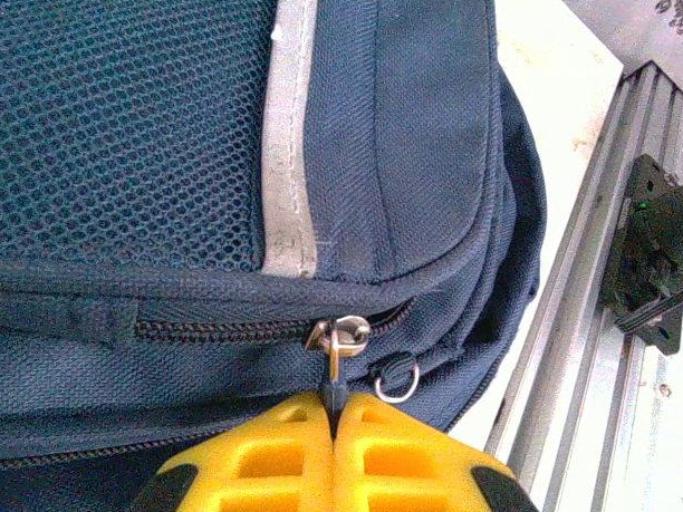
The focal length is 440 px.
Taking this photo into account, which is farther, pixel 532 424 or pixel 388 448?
pixel 532 424

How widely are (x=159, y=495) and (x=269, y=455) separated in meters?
0.02

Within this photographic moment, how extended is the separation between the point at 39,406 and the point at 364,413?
6.3 centimetres

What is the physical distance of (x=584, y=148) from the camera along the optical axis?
1.255ft

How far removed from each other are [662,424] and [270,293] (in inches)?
12.51

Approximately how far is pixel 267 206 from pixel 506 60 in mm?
372

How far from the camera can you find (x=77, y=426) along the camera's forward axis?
0.09 m

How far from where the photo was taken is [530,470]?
225mm

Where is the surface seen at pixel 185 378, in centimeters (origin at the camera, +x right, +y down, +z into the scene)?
(-3.3, 2.6, 9.3)

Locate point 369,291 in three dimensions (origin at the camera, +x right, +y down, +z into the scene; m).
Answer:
(0.005, 0.007, 0.085)

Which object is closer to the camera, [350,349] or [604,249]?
[350,349]

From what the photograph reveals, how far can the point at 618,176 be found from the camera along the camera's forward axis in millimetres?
391

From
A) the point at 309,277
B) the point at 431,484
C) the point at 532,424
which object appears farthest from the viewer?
the point at 532,424

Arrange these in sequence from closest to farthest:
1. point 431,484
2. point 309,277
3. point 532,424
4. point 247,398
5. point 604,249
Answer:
point 431,484 < point 309,277 < point 247,398 < point 532,424 < point 604,249

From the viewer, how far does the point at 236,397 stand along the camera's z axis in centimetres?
10.1

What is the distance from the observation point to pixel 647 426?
27.8cm

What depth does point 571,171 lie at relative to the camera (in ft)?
1.17

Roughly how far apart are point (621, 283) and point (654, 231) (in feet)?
0.19

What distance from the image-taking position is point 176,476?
6.0 cm

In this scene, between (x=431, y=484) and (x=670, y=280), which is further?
(x=670, y=280)

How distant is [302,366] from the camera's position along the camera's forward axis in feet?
0.34

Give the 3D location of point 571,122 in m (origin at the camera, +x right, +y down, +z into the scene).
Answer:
(0.204, -0.118, 0.391)

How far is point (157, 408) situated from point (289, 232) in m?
0.05
